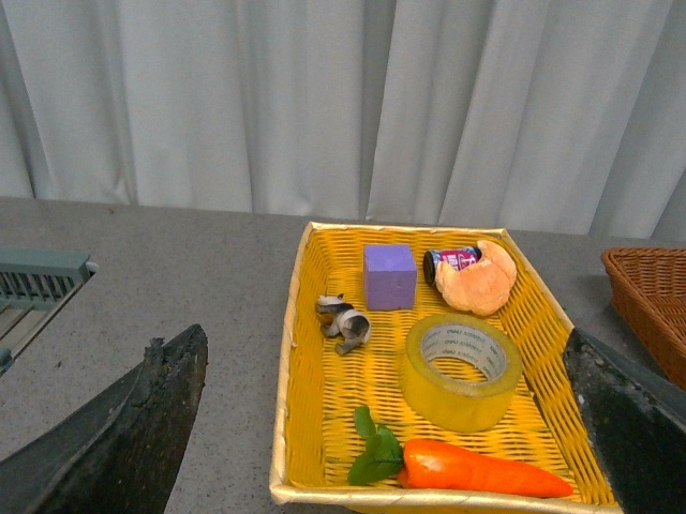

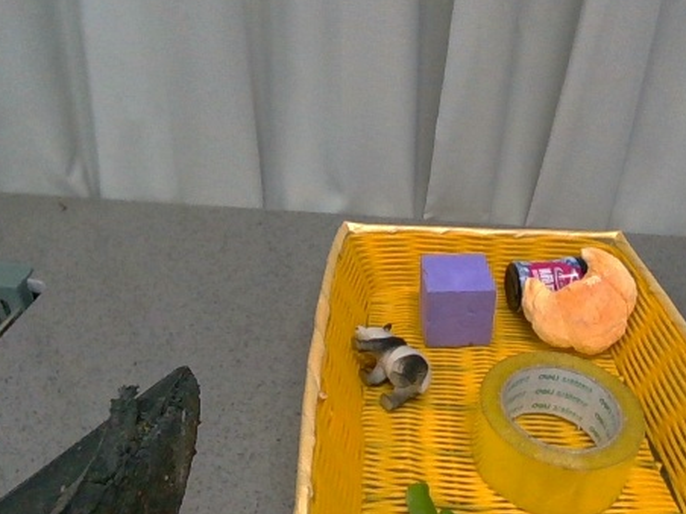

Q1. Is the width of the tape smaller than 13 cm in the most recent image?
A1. Yes.

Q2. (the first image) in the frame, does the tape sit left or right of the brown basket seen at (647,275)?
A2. Left.

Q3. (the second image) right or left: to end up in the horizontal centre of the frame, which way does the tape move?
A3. Left.

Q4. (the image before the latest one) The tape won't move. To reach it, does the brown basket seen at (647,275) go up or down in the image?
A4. Down.

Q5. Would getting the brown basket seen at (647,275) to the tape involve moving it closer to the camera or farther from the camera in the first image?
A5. Closer.

